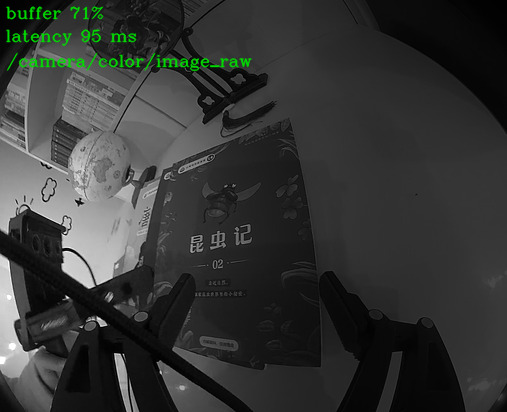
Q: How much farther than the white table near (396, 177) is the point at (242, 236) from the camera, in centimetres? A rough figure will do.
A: 5 centimeters.
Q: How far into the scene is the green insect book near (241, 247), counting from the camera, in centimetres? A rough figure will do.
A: 15 centimeters.
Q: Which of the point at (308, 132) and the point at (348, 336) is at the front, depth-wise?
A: The point at (348, 336).
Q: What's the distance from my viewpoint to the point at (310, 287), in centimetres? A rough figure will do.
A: 12 centimeters.
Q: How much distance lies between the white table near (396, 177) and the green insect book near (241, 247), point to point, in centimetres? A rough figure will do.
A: 13 centimeters.
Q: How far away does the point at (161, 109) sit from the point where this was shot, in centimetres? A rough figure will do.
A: 38 centimeters.
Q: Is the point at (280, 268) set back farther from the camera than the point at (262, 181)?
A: Nope.
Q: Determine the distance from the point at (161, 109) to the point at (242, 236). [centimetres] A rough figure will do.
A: 43 centimeters.
